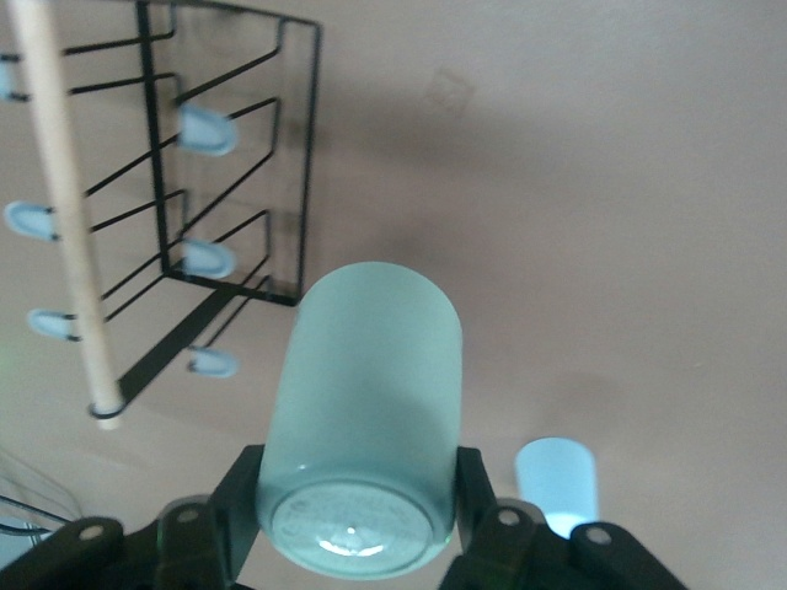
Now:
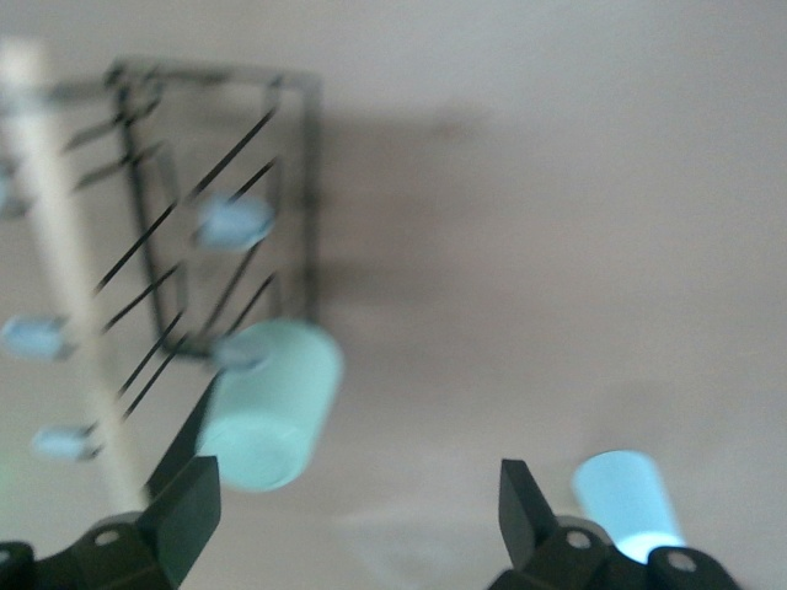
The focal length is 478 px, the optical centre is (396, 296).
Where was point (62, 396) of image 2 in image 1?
[56, 292]
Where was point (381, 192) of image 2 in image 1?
[366, 145]
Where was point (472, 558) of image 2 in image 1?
hidden
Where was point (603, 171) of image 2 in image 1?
[577, 158]
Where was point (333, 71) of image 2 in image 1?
[335, 22]
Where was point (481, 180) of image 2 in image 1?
[460, 148]
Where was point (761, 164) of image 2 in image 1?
[731, 176]
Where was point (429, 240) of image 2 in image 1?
[405, 199]
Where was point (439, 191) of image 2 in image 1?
[419, 153]
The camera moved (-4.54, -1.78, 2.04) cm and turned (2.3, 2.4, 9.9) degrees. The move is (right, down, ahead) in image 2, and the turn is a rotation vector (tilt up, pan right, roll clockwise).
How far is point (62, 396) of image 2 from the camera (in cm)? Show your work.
Match in image 1: (56, 292)
Lens distortion: small
Corrected for the turn = (56, 292) rotated by (-2.3, -2.4, -9.9) degrees = (30, 374)
Disparity in x = 30 - 62 = -32 px
Pixels from centre = 30 - 396 = -366 px
Depth = (focal length * move right - pixels from centre * move ahead) / disparity = (478 * (-4.54) - (-366) * 2.04) / (-32) = (-2170.12 - (-746.64)) / (-32) = -1423.48 / (-32) = 44.5 cm
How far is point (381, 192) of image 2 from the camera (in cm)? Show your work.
Match in image 1: (366, 145)
Lens distortion: small
Corrected for the turn = (366, 145) rotated by (-2.3, -2.4, -9.9) degrees = (323, 174)
Disparity in x = 323 - 381 = -58 px
Pixels from centre = 323 - 396 = -73 px
Depth = (focal length * move right - pixels from centre * move ahead) / disparity = (478 * (-4.54) - (-73) * 2.04) / (-58) = (-2170.12 - (-148.92)) / (-58) = -2021.2 / (-58) = 34.8 cm
